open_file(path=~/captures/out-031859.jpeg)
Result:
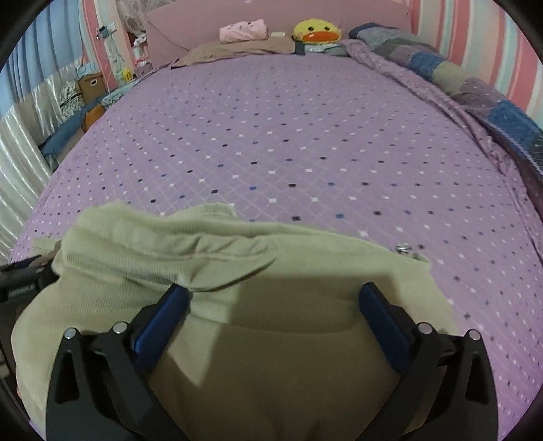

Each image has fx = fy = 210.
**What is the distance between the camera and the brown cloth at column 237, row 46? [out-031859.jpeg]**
around 0.859 m

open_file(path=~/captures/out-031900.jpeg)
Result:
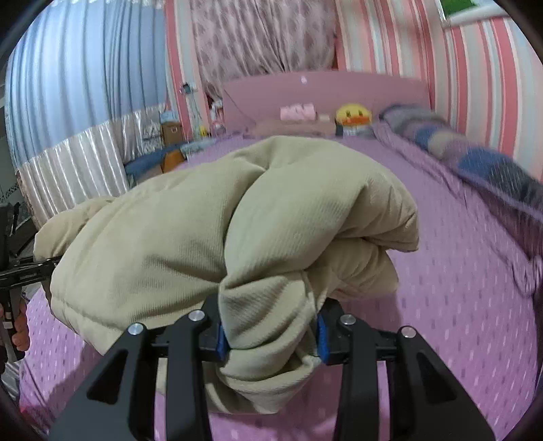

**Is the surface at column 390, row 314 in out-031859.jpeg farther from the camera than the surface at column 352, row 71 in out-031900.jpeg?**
nope

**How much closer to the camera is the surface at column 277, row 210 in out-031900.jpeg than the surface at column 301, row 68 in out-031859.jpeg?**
0.539 m

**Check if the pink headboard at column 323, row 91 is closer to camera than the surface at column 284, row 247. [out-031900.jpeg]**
nope

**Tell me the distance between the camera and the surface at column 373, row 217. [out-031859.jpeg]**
around 0.231 m

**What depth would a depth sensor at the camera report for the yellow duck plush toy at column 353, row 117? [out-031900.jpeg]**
around 1.368 m

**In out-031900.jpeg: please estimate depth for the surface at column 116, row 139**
around 1.480 m

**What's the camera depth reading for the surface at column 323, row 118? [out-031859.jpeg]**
around 0.367 m

